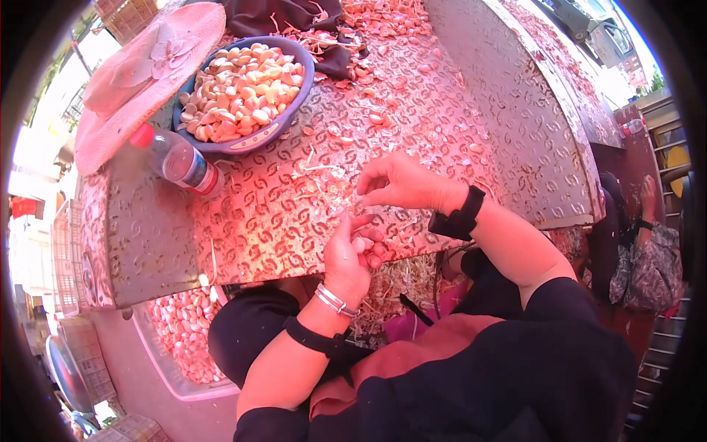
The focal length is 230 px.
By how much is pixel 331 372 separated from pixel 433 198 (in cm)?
31.7

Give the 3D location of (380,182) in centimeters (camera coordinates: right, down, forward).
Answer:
(4.2, -7.0, 33.0)

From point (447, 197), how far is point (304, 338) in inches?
9.51

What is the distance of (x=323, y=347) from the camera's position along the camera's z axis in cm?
25.2

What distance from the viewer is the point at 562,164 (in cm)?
24.7

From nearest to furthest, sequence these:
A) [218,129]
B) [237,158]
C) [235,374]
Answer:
[235,374]
[218,129]
[237,158]

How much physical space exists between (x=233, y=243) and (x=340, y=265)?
22.5cm

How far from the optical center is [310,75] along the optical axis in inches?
12.11

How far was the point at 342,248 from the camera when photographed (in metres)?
0.28

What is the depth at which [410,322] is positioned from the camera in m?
0.62

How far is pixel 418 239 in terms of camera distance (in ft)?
1.29

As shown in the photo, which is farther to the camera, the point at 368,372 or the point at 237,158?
the point at 237,158

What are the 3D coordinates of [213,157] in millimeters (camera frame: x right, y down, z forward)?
(-280, -147, 380)

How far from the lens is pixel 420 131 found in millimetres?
419

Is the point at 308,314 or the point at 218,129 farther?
the point at 218,129

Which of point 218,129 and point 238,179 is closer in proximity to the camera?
point 218,129

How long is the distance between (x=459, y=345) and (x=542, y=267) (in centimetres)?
15.1

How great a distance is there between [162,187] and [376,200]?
1.133 ft

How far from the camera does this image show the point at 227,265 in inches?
14.41

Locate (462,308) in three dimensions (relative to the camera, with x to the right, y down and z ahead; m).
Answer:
(0.253, 0.179, 0.453)

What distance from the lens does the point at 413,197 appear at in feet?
0.87

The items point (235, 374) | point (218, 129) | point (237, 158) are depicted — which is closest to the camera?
point (235, 374)

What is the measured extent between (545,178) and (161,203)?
2.180 feet
